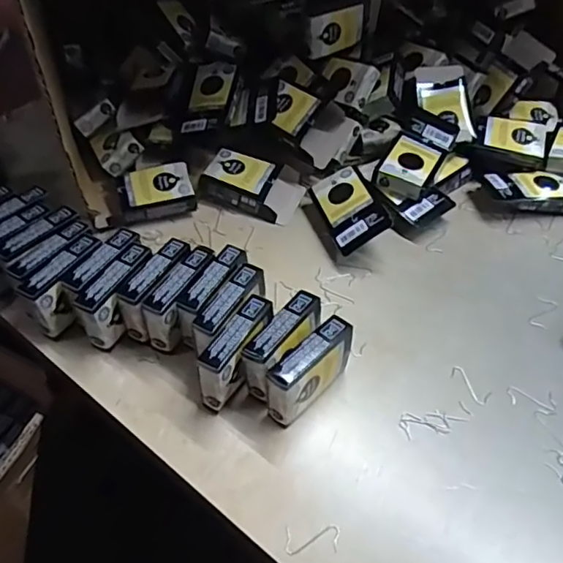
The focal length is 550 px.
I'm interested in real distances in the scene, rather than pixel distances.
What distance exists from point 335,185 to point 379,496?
0.296 metres

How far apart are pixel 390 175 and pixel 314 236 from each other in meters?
0.097

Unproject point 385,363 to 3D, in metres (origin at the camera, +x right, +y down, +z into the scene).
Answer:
(0.084, 0.066, 0.442)

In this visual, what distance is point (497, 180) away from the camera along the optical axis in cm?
57.2

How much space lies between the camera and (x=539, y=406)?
42.2 cm

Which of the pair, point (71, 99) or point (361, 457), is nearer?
point (361, 457)

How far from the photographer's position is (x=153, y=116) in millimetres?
567

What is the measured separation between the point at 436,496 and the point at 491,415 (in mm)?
82

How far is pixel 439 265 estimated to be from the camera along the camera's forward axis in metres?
0.517

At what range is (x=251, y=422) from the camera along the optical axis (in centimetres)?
40.8

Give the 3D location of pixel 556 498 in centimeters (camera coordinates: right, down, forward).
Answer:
(18.8, 14.8, 37.5)

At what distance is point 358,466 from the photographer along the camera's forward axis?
0.387 m

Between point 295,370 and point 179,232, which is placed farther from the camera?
point 179,232

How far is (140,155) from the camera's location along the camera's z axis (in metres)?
0.577

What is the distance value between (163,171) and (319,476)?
0.328 metres

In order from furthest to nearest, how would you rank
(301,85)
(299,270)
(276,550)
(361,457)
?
(301,85), (299,270), (361,457), (276,550)

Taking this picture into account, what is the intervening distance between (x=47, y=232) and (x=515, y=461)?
0.405m

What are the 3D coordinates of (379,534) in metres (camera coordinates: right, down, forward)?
(0.063, 0.165, 0.356)

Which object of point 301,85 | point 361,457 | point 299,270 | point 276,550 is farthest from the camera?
point 301,85

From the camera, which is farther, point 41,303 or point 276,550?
point 41,303

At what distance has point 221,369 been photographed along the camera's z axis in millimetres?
378

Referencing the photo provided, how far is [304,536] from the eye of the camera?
13.95 inches

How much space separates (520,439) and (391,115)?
37.4 centimetres
